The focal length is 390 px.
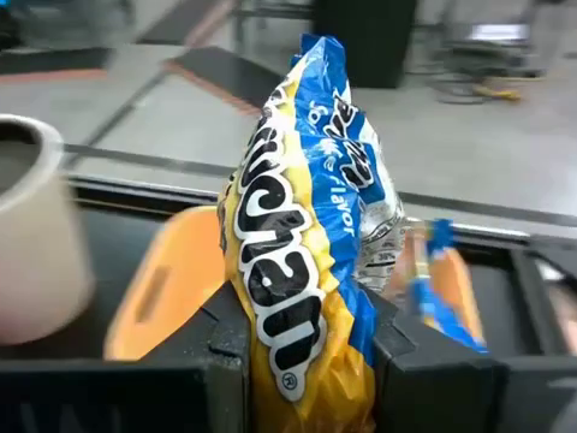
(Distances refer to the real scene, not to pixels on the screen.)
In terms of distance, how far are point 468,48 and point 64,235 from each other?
3.07 metres

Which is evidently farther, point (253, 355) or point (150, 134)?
point (150, 134)

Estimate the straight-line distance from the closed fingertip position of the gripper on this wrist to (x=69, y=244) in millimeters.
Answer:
236

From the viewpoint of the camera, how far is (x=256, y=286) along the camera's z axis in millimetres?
75

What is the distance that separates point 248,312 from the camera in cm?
7.4

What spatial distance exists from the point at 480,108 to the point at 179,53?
2.16 metres

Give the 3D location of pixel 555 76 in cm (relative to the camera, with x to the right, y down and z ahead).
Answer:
(172.6, -90.8, 265.0)

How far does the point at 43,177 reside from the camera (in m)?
0.23

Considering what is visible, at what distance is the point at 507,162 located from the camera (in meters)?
1.96

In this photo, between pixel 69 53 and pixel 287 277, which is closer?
pixel 287 277

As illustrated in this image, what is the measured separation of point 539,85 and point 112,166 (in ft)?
8.54

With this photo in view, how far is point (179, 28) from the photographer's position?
334.4 cm

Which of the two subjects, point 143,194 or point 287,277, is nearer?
point 287,277

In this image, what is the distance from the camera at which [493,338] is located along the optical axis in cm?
31.2

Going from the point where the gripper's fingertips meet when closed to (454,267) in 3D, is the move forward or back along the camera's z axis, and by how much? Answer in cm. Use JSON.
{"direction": "forward", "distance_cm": 15.7}

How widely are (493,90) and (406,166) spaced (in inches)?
41.19

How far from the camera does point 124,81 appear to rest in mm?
2649

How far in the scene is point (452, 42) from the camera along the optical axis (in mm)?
2748

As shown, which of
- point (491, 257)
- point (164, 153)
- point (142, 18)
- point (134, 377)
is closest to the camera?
point (134, 377)

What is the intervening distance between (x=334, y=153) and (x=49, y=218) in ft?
0.74

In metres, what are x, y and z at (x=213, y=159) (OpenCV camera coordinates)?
(-0.388, -0.293, 1.983)

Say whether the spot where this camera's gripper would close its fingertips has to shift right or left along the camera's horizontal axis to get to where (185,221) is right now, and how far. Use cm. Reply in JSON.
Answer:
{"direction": "left", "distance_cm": 7.9}

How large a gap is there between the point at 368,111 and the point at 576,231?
1164 millimetres

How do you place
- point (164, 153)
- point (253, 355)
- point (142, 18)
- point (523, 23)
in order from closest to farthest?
point (253, 355) → point (164, 153) → point (523, 23) → point (142, 18)

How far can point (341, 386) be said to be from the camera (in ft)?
0.22

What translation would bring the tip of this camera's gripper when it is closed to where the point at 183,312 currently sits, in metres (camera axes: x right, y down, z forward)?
(-0.082, 0.055, 0.184)

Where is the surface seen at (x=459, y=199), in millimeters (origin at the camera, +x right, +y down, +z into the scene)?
(742, -77, 1765)
